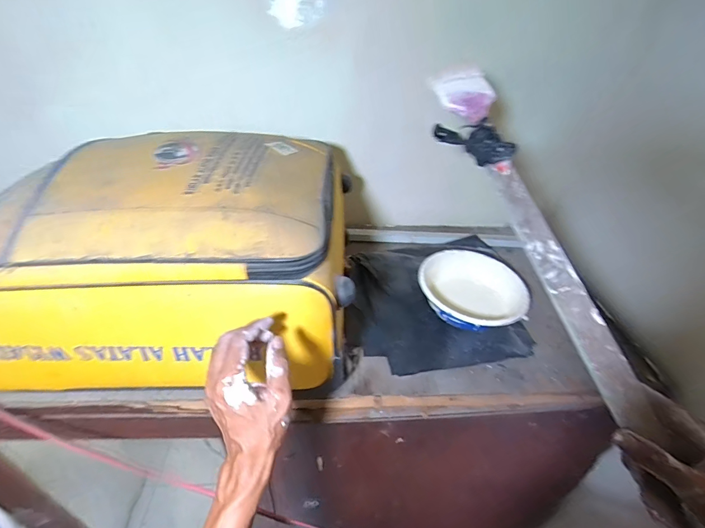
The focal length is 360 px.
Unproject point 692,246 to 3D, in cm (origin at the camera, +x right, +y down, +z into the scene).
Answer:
(65.8, -3.4, 70.2)

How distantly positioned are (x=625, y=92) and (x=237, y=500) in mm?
911

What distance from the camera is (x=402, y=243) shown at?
0.862 metres

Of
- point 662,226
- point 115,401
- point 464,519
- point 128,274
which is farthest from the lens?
point 464,519

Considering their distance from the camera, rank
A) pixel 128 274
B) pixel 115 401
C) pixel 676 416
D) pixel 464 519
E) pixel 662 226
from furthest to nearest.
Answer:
pixel 464 519 → pixel 662 226 → pixel 115 401 → pixel 128 274 → pixel 676 416

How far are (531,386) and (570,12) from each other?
91.9 centimetres

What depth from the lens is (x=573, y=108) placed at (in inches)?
35.05

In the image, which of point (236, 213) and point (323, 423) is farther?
point (323, 423)

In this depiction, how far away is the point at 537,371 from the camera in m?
0.614

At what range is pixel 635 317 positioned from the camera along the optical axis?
42.37 inches

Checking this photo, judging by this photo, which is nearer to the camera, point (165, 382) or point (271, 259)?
point (271, 259)

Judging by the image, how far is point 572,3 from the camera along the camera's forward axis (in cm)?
89.7

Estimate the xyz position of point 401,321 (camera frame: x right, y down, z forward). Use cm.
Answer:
(9.1, 10.7, 67.2)

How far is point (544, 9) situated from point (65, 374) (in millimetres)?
1353

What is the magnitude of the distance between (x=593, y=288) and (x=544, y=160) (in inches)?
17.09

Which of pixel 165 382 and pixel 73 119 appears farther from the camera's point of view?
pixel 73 119

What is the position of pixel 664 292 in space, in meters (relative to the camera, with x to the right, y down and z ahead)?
(0.781, 0.072, 0.906)

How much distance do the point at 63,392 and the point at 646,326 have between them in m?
1.374

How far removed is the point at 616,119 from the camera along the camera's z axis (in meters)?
0.731

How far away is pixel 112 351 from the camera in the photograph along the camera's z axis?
1.561 ft

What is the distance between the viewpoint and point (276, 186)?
0.515m

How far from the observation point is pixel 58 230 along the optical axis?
1.416ft

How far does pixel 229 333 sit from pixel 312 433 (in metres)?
0.289
